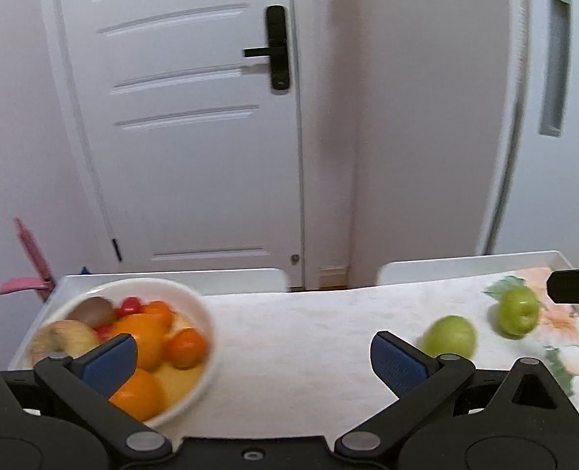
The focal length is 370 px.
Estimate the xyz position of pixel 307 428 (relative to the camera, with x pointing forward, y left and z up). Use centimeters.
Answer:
(27.2, -1.8, -15.9)

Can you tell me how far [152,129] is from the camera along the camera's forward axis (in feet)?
3.758

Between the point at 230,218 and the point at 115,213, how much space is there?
45.7 cm

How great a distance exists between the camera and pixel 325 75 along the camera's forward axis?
3.577ft

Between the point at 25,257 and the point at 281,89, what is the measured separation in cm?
94.3

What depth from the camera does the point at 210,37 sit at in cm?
100.5

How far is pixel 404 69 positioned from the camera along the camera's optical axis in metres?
0.689

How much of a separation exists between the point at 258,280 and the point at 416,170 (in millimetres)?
468

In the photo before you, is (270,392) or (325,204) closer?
(270,392)

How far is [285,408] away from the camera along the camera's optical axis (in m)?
0.290

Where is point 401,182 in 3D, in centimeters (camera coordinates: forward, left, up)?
(81.7, -26.1, 12.3)

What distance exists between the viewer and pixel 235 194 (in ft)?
4.271

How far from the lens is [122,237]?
53.69 inches

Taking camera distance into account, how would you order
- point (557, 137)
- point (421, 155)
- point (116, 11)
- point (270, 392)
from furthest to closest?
point (116, 11)
point (421, 155)
point (557, 137)
point (270, 392)

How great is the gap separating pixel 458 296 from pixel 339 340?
6.33 inches

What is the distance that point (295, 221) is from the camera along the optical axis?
54.17 inches

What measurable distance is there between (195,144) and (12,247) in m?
0.682

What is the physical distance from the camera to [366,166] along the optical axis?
1.117 metres

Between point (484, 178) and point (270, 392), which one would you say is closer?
point (270, 392)

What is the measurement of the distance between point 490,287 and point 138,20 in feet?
3.838

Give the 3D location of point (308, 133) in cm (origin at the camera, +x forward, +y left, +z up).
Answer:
(119.6, -6.7, 33.9)

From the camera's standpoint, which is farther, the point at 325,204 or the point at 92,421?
the point at 325,204

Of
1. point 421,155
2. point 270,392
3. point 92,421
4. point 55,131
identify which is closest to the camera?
point 92,421
